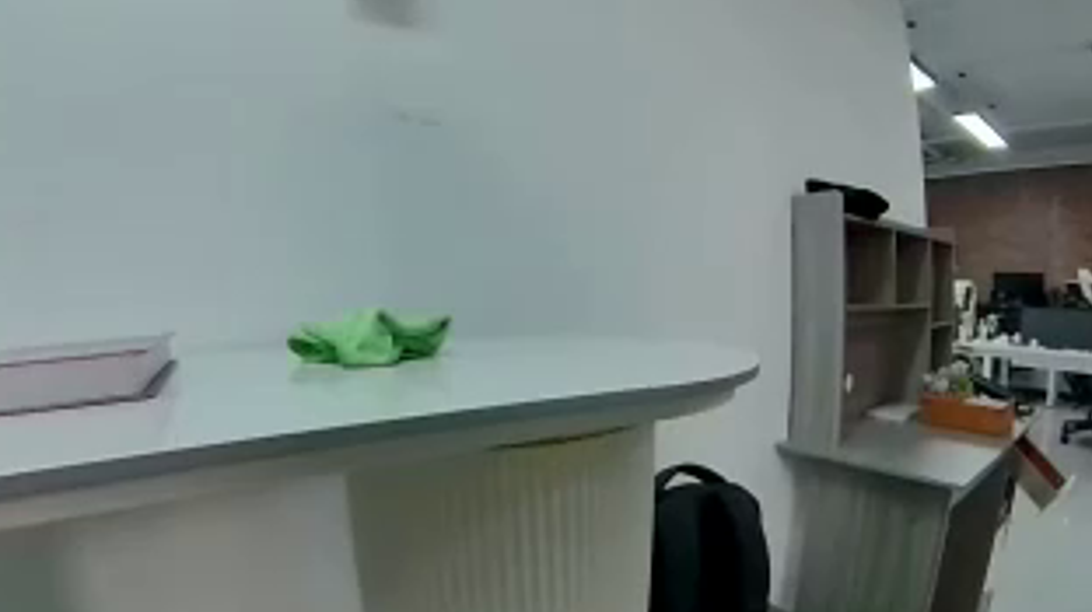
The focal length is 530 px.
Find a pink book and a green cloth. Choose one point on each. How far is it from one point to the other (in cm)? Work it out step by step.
Pink book: pixel (33, 379), depth: about 24.4 cm
Green cloth: pixel (376, 337), depth: about 39.5 cm
Difference in the image plane: about 17.6 cm
Depth difference = 39.5 - 24.4 = 15.1 cm
Distance = sqrt(difference in the image plane^2 + depth difference^2) = sqrt(17.6^2 + 15.1^2) = 23.2 cm
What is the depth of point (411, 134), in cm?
69.4
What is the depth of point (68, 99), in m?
0.483
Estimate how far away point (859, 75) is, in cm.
125.8
